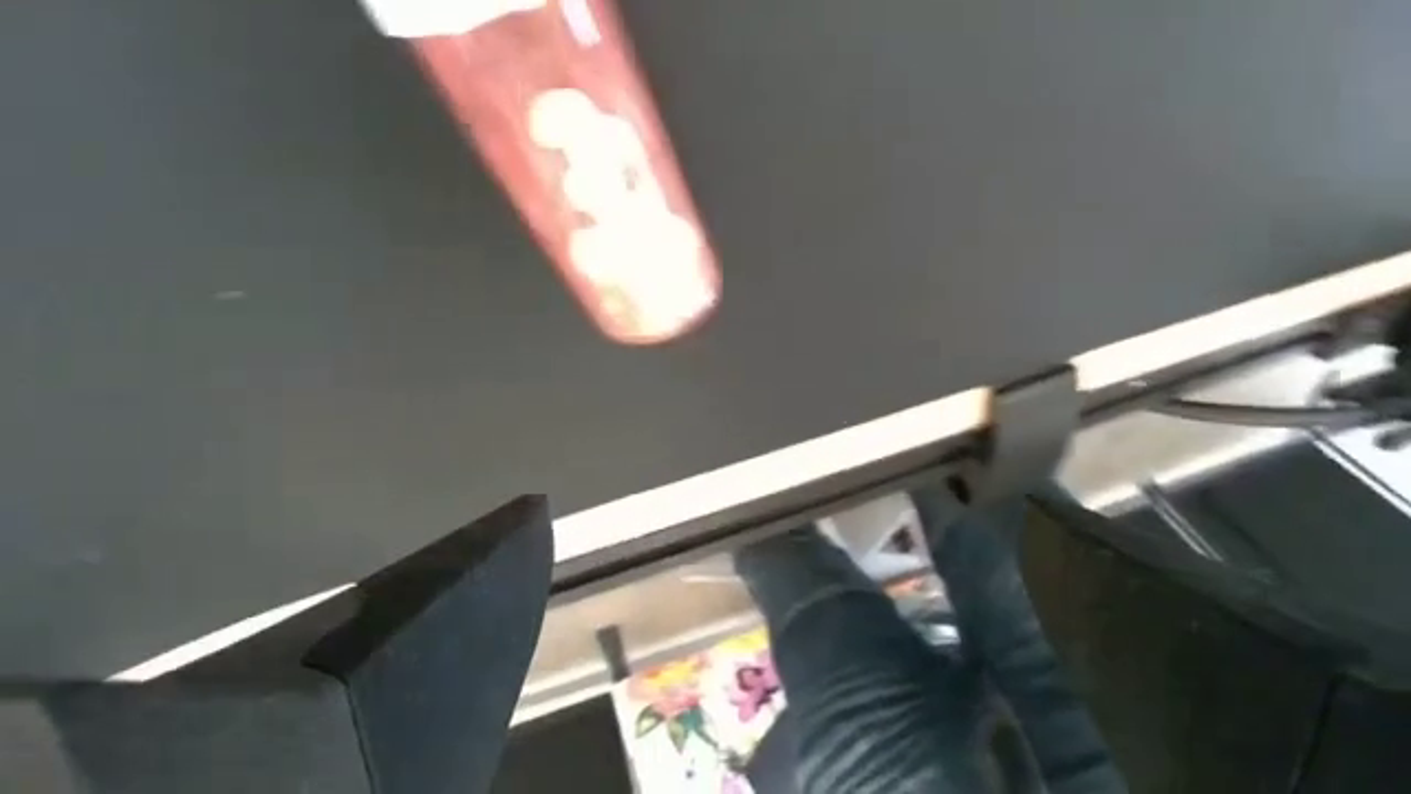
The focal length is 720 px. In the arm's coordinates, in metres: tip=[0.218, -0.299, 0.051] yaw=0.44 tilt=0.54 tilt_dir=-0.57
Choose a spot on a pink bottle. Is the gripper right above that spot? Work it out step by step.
Pink bottle: at (525, 58)
Where the gripper would land: (676, 308)
Gap right in the image ~ -0.022 m
Gap up in the image ~ 0.058 m
Image right, in the arm's axes = (cos(yaw), sin(yaw)) = (cos(0.44), sin(0.44)) = (0.905, 0.426)
Image up, in the arm's axes = (-sin(yaw), cos(yaw)) = (-0.426, 0.905)
Move = gap right * image right + gap up * image up = -0.022 * (0.905, 0.426) + 0.058 * (-0.426, 0.905) = (-0.045, 0.043) m
Target = tip + move = (0.218, -0.299) + (-0.045, 0.043) = (0.173, -0.256) m
Length of the move = sqrt((-0.045)**2 + 0.043**2) = 0.062 m
Lined up (within 0.02 m)? 0.062 >= 0.02, so no
